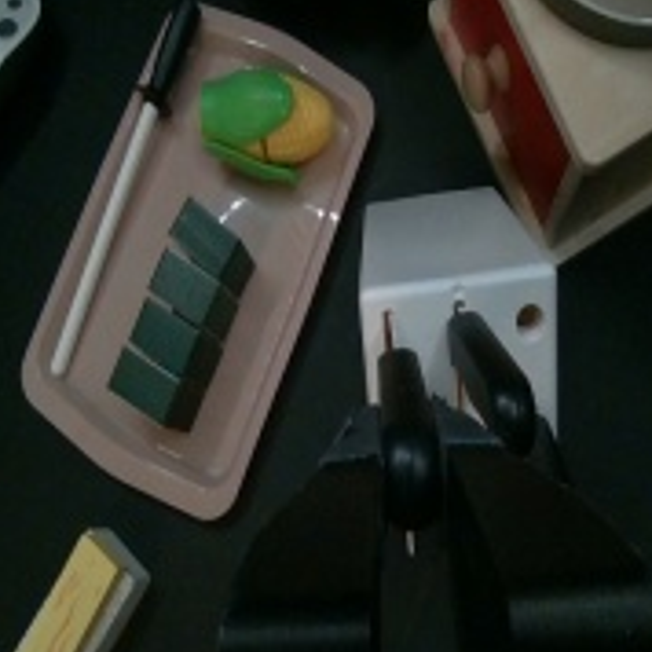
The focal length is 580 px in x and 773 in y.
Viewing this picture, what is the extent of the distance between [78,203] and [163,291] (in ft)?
0.36

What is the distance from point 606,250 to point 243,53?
9.62 inches

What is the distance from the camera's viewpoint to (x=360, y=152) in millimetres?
356

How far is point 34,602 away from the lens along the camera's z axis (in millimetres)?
349

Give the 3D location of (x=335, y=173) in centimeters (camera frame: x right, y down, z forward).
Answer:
(0.6, -7.0, 36.2)

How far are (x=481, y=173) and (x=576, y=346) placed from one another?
9.7 cm

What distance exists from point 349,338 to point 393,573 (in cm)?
10.5

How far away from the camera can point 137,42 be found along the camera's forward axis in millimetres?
408

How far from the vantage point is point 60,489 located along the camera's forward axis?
0.36 meters

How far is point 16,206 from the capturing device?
40.1 centimetres

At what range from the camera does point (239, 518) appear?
0.34 m

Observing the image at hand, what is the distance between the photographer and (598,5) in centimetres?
22.2

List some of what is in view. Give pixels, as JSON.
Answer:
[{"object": "pink tray", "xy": [181, 247]}]

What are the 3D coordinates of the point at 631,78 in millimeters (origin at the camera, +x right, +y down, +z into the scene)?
(127, -77, 232)

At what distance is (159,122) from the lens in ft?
1.27
